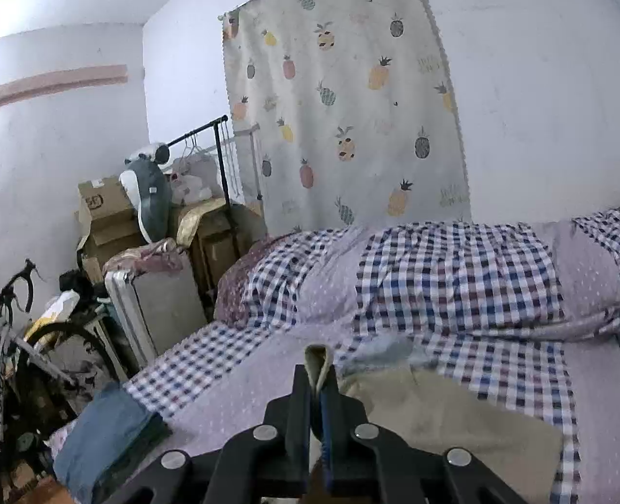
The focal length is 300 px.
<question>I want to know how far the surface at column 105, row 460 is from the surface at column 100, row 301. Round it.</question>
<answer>129cm</answer>
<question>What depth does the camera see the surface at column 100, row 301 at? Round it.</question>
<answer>142cm</answer>
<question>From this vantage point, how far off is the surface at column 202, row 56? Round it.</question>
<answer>157cm</answer>
